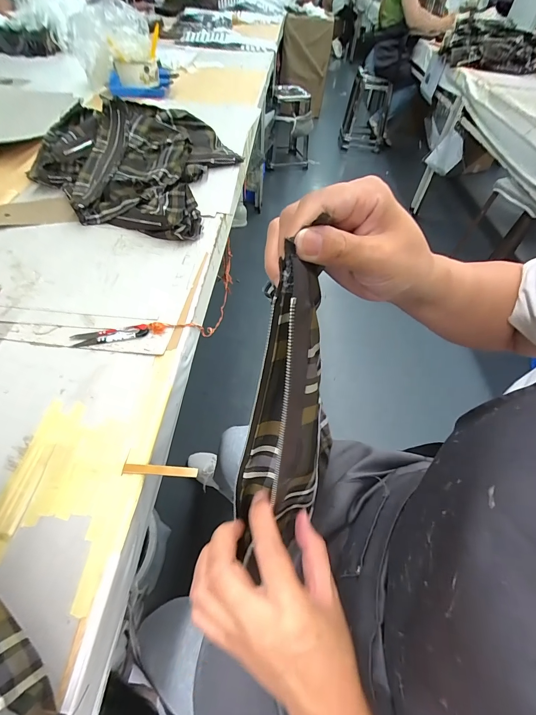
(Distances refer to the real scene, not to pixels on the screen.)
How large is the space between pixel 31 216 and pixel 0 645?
2.282ft

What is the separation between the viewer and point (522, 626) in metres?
0.15

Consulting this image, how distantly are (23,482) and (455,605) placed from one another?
0.39 meters

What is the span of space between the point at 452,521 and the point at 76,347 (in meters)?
0.46

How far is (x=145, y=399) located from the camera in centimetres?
39.4

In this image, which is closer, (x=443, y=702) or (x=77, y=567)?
(x=443, y=702)

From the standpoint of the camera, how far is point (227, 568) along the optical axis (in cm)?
21.2

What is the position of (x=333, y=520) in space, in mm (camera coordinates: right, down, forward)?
(88, 221, 434)

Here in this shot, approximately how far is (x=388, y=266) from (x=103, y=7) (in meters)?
1.40

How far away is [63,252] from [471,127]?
1742mm

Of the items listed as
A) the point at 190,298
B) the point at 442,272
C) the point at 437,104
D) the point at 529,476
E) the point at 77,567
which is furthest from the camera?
the point at 437,104

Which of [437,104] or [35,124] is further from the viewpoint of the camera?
[437,104]

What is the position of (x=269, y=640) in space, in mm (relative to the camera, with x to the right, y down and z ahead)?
(1, 174, 197)

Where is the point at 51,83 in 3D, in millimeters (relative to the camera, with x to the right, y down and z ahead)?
(-864, -1092, 1280)

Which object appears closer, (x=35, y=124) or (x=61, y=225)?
(x=61, y=225)

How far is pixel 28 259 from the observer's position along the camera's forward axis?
0.55 metres

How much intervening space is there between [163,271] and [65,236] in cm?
21.6

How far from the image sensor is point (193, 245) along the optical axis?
23.27 inches

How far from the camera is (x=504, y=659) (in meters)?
0.15

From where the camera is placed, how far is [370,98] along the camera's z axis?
2.15 meters

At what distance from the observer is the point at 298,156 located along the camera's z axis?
7.666 feet

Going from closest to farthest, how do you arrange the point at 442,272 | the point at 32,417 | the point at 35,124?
the point at 442,272 → the point at 32,417 → the point at 35,124

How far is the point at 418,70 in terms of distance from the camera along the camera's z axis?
6.052ft
